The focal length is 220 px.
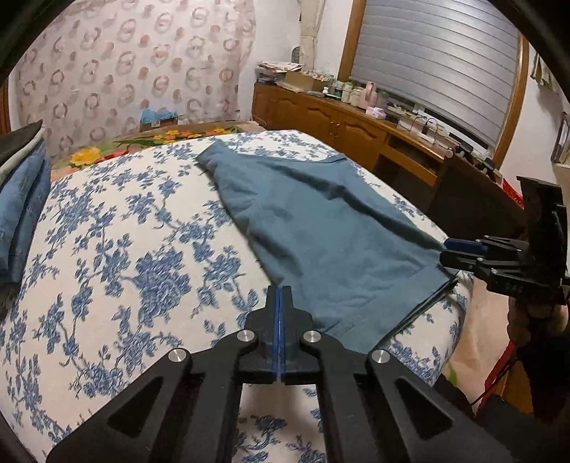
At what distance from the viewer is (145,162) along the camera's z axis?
27.3 cm

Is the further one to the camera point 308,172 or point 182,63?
point 182,63

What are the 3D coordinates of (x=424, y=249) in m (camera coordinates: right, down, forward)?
(0.168, 0.011, 0.215)

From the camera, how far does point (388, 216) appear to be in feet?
0.759

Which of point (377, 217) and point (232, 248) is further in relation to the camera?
point (377, 217)

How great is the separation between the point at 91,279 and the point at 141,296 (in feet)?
0.187

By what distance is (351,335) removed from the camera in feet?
0.458

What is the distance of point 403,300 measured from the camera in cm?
16.4

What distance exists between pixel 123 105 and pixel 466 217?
227.4 cm

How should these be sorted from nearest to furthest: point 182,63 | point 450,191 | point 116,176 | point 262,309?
point 262,309
point 116,176
point 450,191
point 182,63

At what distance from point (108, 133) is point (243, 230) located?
76.85 inches

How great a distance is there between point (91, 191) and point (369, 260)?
347 mm

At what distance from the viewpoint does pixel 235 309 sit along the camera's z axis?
0.487 feet

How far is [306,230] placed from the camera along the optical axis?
0.688 feet

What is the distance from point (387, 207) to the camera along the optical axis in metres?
0.252

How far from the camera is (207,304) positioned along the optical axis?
147 millimetres

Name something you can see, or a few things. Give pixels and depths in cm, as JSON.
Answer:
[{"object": "wooden sideboard", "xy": [349, 125], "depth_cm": 122.9}, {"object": "blue-flowered bed cover", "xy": [125, 249], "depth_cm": 16.4}]

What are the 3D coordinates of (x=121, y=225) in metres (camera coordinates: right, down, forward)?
(-0.159, -0.015, 0.182)
